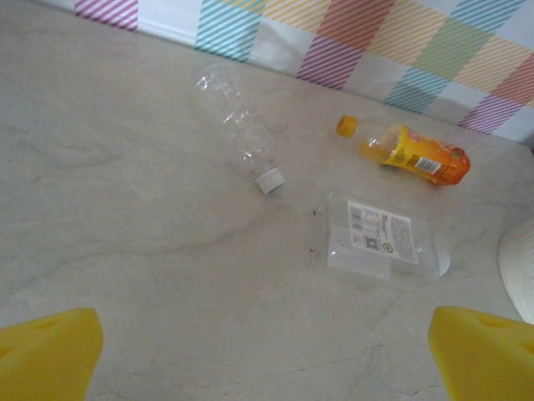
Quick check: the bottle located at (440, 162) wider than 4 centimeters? yep
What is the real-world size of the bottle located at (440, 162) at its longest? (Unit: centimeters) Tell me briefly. 20.4 centimeters end to end.
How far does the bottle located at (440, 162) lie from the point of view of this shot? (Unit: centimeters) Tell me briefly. About 47.5 centimeters.
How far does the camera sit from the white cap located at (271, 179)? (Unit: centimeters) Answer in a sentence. It's roughly 38.4 centimeters from the lens.
